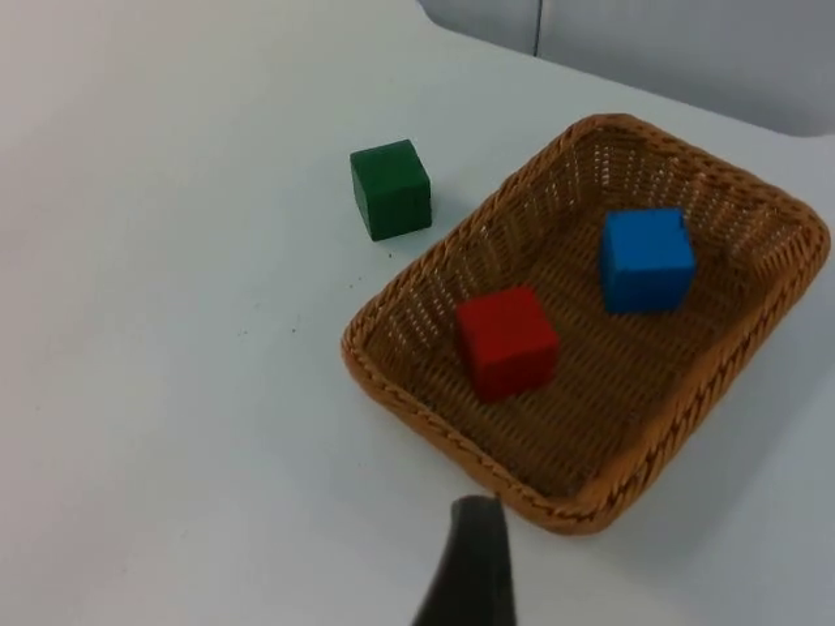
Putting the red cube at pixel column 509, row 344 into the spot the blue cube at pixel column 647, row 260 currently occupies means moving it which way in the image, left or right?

Right.

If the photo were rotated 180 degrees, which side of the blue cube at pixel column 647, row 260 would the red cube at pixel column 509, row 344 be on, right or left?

Right.

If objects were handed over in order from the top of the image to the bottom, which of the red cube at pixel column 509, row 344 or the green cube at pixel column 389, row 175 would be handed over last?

The red cube.

